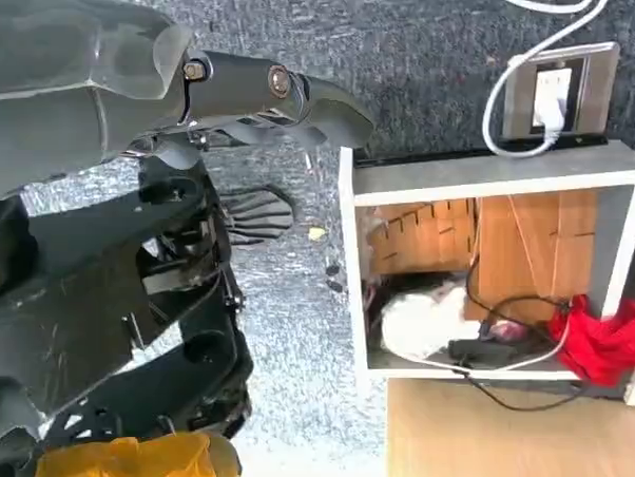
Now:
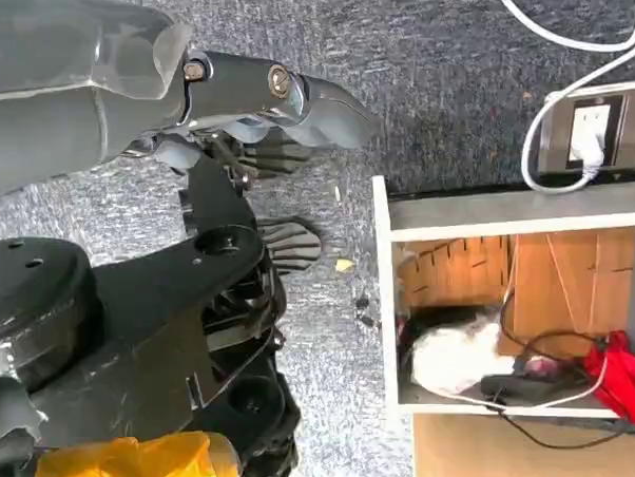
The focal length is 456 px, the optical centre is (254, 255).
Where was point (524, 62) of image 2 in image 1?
[487, 26]
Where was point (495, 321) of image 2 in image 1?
[461, 286]
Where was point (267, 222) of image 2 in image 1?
[240, 190]
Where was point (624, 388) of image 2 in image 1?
[583, 350]
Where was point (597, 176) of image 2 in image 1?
[559, 141]
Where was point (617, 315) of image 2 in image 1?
[579, 279]
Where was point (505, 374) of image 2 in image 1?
[471, 338]
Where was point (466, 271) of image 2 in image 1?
[434, 238]
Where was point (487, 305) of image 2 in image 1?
[454, 271]
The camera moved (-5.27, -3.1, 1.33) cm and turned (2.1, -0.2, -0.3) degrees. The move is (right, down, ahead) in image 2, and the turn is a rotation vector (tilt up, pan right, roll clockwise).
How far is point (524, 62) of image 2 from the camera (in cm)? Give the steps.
In image 1: (487, 26)
Lens distortion: small
With the camera's turn undone = (487, 26) rotated by (-2.1, 0.2, 0.3) degrees = (486, 47)
Parallax in x = 486 - 524 = -38 px
Pixels from centre = 486 - 254 = 232 px
Depth = (focal length × move right - pixels from centre × move ahead) / parallax = (456 × (-5.27) - 232 × 1.33) / (-38) = (-2403.12 - 308.56) / (-38) = -2711.68 / (-38) = 71.4 cm
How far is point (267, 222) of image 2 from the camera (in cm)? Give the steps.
In image 1: (240, 190)
Lens distortion: small
With the camera's turn undone = (240, 190) rotated by (-2.1, 0.2, 0.3) degrees = (242, 207)
Parallax in x = 242 - 267 = -25 px
Pixels from centre = 242 - 254 = -12 px
Depth = (focal length × move right - pixels from centre × move ahead) / parallax = (456 × (-5.27) - (-12) × 1.33) / (-25) = (-2403.12 - (-15.96)) / (-25) = -2387.16 / (-25) = 95.5 cm
